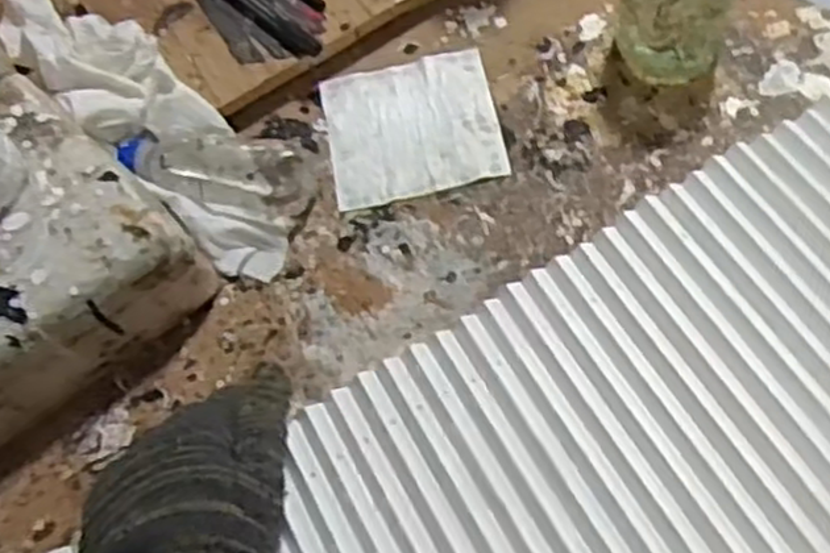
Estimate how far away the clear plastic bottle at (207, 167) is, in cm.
66.1
